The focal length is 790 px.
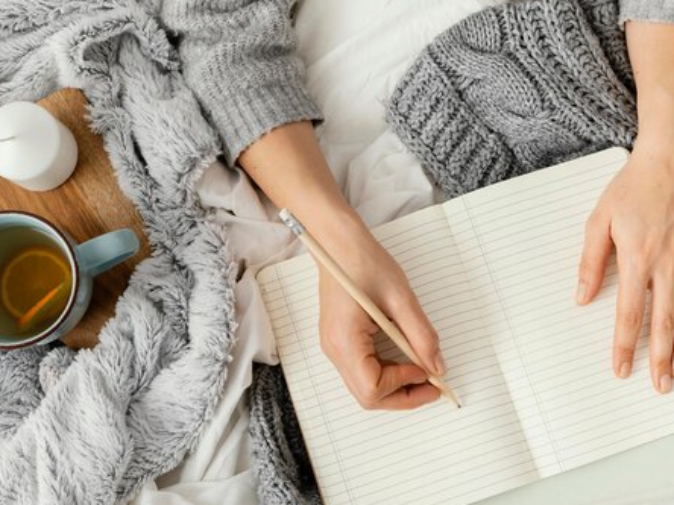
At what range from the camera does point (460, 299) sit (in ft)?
2.50

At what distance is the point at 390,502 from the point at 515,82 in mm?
432

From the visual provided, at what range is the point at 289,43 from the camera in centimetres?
85

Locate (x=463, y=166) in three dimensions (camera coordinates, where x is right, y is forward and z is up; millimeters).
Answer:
(133, 828, 91)

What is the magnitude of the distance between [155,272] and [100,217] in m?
0.08

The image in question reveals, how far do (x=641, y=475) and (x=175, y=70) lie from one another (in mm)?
628

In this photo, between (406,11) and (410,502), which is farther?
(406,11)

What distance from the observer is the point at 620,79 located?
2.76 feet

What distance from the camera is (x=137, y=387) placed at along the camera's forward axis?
0.76 meters

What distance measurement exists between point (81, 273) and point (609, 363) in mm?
488

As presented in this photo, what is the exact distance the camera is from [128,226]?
0.79 metres

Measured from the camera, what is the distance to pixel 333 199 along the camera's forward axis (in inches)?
30.5

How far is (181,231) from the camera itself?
31.3 inches

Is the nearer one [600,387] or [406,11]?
[600,387]

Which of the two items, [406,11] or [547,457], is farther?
[406,11]

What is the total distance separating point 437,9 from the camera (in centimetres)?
87

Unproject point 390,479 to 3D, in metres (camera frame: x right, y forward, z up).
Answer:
(0.05, 0.73, -0.21)

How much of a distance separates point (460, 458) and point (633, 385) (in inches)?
7.0

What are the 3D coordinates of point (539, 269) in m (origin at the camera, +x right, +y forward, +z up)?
(0.20, 0.76, -0.02)

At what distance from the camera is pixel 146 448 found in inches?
29.2

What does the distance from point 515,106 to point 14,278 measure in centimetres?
52
